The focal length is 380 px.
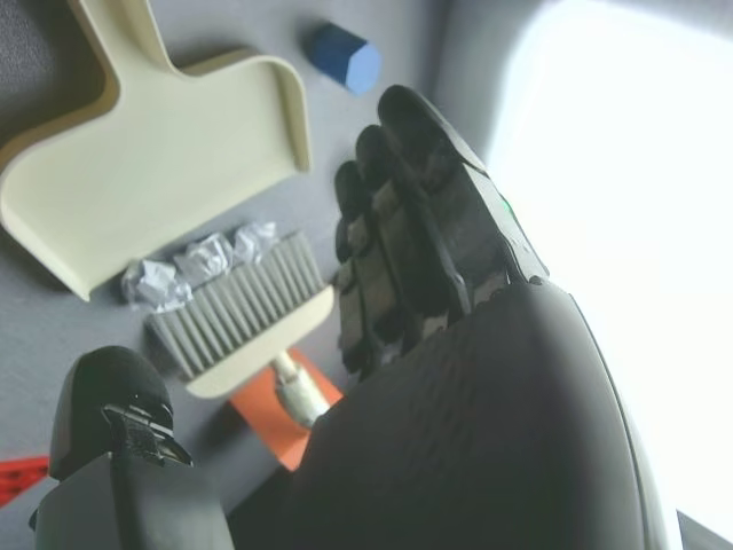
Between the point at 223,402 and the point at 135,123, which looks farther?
the point at 223,402

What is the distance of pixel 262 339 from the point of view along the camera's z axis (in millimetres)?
353

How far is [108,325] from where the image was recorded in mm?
262

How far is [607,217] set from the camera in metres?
0.341

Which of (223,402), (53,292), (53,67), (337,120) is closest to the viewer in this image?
(53,67)

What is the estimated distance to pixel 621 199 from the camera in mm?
322

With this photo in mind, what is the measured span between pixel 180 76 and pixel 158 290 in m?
0.136

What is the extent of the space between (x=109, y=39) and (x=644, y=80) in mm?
312

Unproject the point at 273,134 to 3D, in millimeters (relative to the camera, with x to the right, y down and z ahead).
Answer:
(-83, -111, 265)

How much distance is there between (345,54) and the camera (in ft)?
0.792

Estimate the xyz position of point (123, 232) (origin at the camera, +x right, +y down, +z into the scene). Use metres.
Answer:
(-0.164, -0.037, 0.228)

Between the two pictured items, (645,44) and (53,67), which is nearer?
(53,67)

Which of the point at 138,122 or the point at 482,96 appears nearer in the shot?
the point at 138,122

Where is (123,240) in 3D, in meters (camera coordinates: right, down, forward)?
(-0.166, -0.033, 0.232)

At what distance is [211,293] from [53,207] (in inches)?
4.74

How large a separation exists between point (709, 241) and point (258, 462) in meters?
0.679

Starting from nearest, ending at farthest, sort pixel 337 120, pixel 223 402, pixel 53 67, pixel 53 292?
pixel 53 67 → pixel 53 292 → pixel 337 120 → pixel 223 402

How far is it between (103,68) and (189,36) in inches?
1.81

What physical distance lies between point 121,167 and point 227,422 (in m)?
0.364

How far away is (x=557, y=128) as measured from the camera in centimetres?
32.0

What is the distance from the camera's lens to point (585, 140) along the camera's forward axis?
12.20 inches

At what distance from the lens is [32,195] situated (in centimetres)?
18.0

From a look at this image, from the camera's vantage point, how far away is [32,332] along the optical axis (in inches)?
8.81
